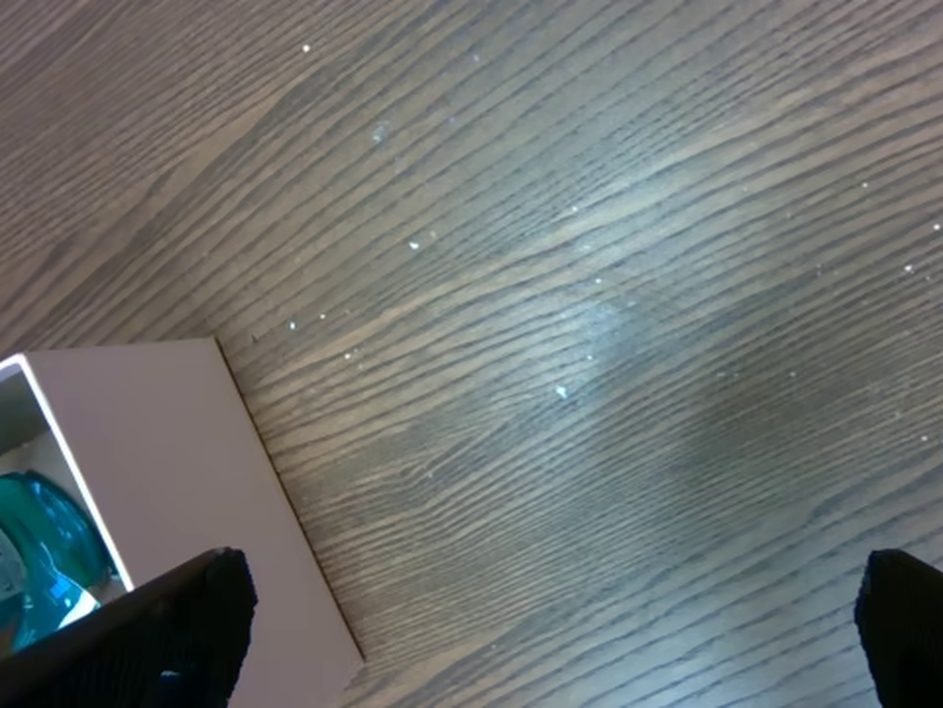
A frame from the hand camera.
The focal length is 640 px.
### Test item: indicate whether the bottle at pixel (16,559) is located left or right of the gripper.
Left.

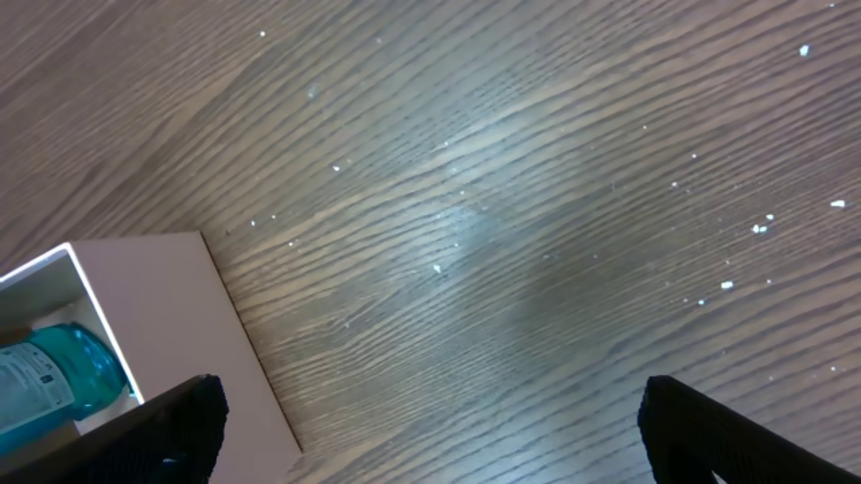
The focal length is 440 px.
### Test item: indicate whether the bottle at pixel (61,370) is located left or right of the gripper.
Left.

